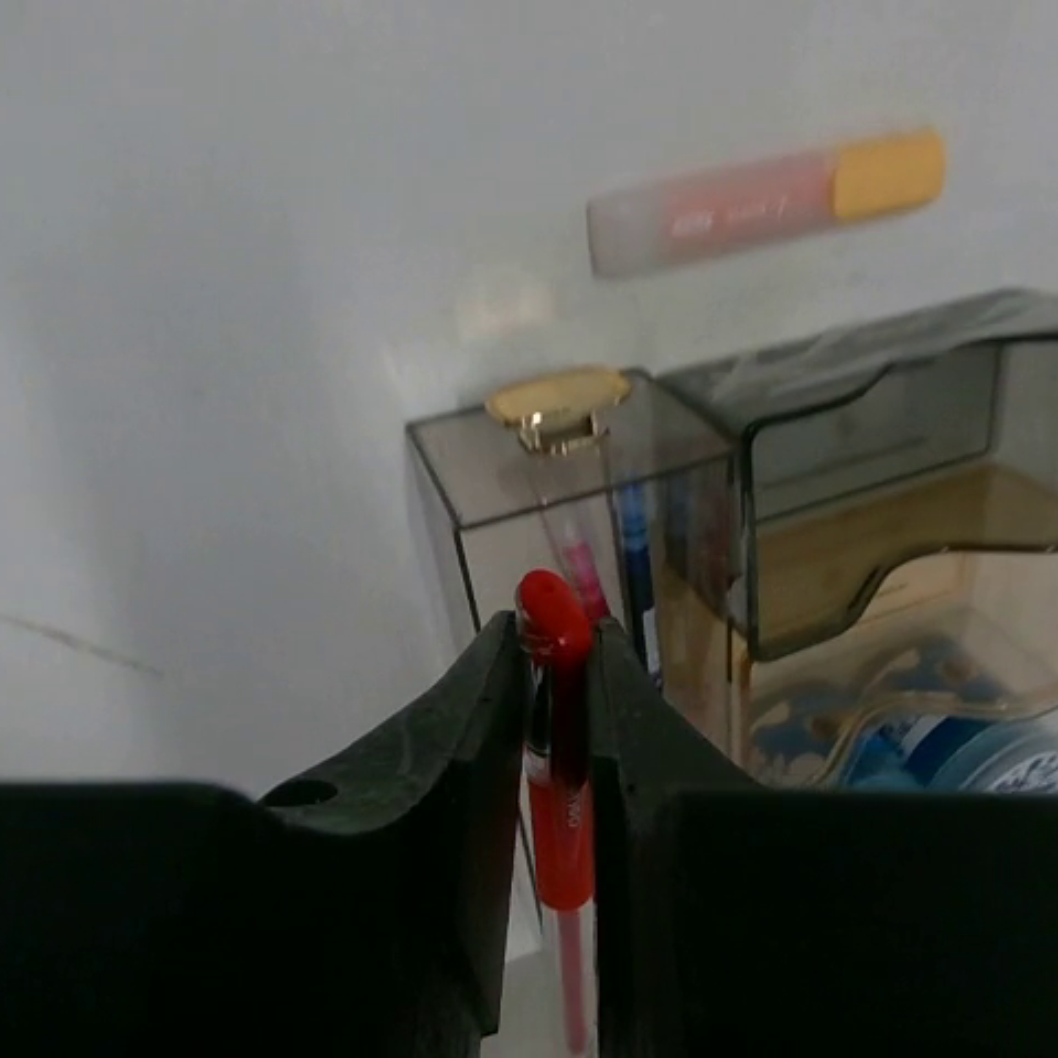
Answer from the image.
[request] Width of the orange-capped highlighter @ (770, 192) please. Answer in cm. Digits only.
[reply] 2.5
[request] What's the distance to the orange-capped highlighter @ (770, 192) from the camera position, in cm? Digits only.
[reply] 25.5
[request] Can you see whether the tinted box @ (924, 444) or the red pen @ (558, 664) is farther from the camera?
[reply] tinted box
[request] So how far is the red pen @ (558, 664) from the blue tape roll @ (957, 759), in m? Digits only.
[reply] 0.283
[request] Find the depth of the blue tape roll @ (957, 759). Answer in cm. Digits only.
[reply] 34.9
